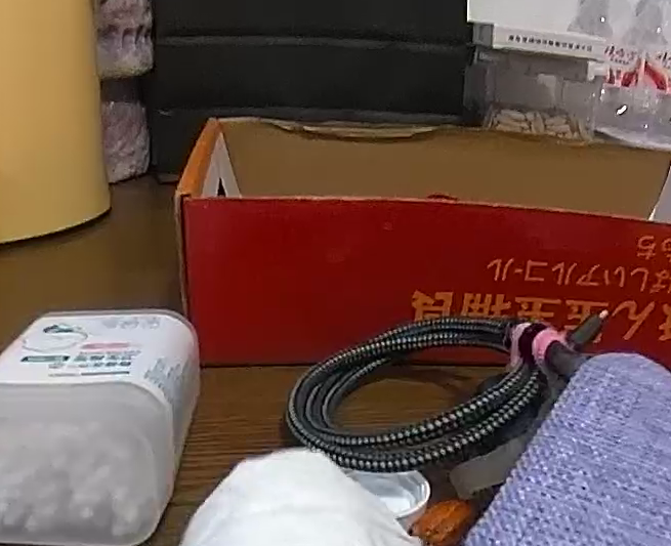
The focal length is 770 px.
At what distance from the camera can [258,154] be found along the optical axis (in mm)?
496

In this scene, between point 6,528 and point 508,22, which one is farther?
point 508,22

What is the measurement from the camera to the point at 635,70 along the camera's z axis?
699 mm

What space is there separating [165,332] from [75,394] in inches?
1.85

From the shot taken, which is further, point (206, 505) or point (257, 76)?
point (257, 76)

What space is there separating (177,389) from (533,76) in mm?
508

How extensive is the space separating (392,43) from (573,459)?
0.508 m

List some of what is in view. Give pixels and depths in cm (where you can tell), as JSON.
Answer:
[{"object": "open red cardboard box", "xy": [501, 267], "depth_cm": 29.5}, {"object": "clear cotton swab box", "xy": [71, 431]}, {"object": "coiled black cable", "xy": [399, 401]}]

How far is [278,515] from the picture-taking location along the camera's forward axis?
0.142 metres

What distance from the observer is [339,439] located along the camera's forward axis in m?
0.223

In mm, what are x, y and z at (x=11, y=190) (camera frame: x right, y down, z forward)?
(-204, -64, 462)

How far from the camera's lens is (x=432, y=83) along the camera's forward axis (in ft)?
2.065

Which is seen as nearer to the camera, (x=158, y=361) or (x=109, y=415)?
(x=109, y=415)

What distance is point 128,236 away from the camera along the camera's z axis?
49.1 centimetres

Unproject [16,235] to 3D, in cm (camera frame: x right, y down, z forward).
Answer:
(-20.5, -3.4, 47.1)

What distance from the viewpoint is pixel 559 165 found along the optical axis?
514 mm

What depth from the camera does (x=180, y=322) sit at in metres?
0.248

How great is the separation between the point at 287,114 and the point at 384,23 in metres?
0.112
